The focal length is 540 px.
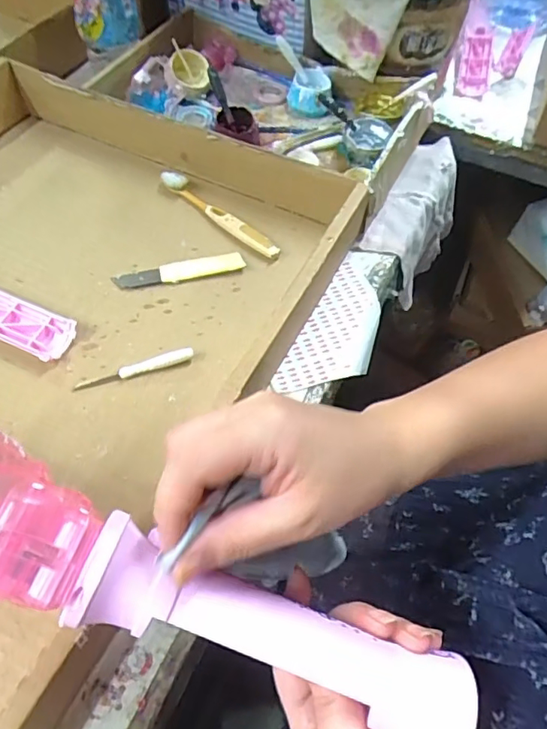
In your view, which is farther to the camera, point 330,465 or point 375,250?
point 375,250

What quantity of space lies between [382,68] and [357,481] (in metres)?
0.47

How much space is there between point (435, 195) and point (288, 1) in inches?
9.23

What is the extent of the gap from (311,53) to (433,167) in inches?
6.80

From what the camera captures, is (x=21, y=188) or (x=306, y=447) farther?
(x=21, y=188)

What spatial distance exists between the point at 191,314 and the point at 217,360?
0.152 feet

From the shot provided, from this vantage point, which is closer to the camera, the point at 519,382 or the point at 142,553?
the point at 142,553

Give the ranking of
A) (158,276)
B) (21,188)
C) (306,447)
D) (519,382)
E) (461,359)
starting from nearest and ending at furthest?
(306,447), (519,382), (158,276), (21,188), (461,359)

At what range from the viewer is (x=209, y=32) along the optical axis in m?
0.60

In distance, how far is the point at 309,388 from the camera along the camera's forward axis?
39.7 cm

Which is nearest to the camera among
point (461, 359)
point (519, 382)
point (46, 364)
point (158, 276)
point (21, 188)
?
point (519, 382)

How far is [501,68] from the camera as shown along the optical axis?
2.134ft

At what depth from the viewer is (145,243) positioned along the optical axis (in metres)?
0.45

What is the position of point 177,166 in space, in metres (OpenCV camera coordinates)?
(-0.089, -0.185, 0.508)

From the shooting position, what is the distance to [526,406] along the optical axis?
309mm

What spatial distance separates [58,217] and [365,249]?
0.27m

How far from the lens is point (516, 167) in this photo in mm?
595

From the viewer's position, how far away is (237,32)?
0.58 metres

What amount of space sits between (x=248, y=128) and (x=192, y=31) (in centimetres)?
18.3

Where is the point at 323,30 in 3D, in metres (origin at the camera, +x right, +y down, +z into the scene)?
(0.049, -0.326, 0.532)

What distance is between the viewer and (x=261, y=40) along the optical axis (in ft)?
1.86

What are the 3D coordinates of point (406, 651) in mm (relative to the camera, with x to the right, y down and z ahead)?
(62, 133, 253)

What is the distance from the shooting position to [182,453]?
0.713 feet
